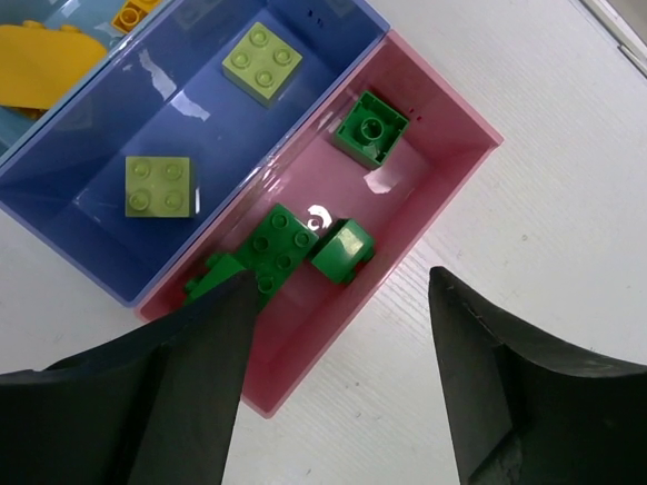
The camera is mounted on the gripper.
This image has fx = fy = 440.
Is the lime brick at (262, 62) less than 3.5 inches from where the fingers end? no
What is the lateral distance, with direction, from the gripper tips to the pink bin at (394, 200) (inches)? 1.1 right
How far forward is the yellow-orange lego at (42, 61), measured from the fingertips along where the gripper points (inches)? 4.3
Find the left/right offset of the periwinkle bin at (161, 98) relative to the tips of the gripper. In inches, please. 4.0 left
How far should the hand move laterally to line up with the yellow-orange lego at (42, 61) (inches)? 5.7 left
